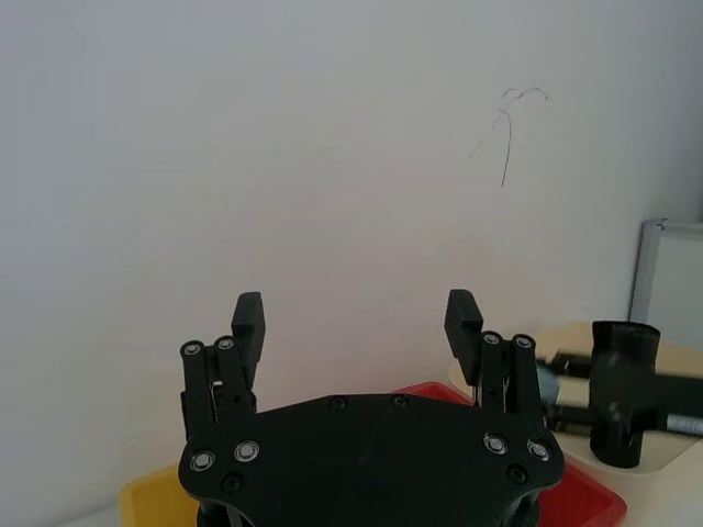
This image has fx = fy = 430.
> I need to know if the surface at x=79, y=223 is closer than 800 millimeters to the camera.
yep
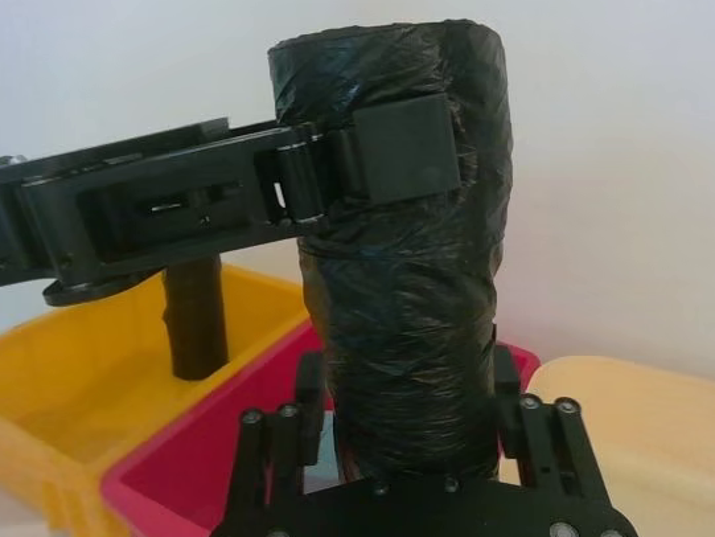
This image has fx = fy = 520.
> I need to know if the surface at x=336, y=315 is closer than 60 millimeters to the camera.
nope
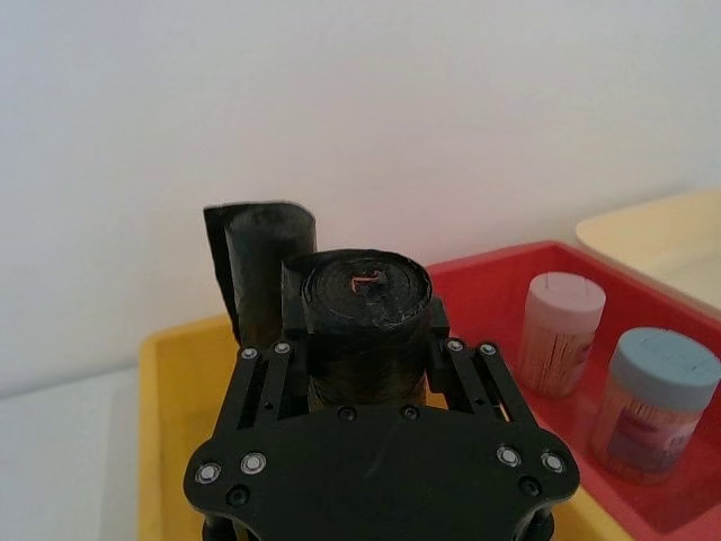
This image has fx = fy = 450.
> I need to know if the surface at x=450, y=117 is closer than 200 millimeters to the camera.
nope
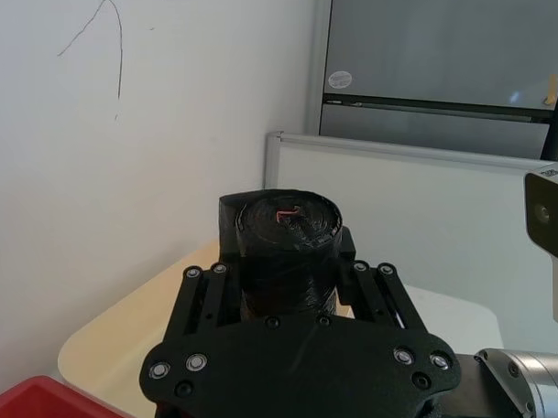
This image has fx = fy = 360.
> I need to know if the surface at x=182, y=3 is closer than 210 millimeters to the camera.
nope
